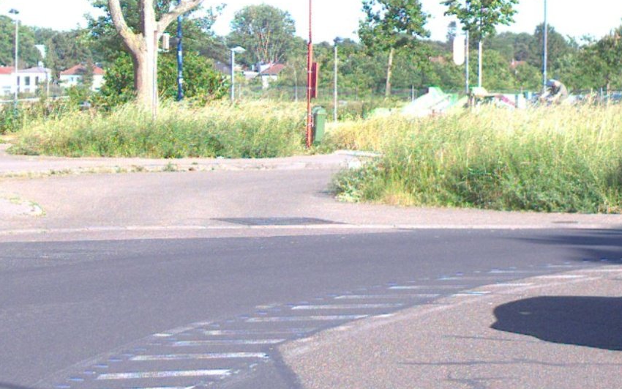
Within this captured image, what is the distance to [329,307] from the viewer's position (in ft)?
58.4

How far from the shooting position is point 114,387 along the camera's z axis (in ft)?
42.9

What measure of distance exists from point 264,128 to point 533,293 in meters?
33.7

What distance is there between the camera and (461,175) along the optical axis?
37966 mm

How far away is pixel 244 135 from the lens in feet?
170

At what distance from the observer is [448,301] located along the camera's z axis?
734 inches

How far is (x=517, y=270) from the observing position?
2151cm

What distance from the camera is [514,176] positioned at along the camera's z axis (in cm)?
3613

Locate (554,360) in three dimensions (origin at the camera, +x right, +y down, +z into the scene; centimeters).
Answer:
(142, 97, 1475)

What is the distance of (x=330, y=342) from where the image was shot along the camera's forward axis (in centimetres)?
1545

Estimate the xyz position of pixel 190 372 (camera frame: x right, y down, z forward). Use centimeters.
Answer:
(-66, 97, 1377)

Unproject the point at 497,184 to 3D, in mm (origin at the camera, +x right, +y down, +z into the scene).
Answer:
(2710, -145, 36527)

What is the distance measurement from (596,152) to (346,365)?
2030 cm

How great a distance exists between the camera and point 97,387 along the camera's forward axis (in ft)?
42.8
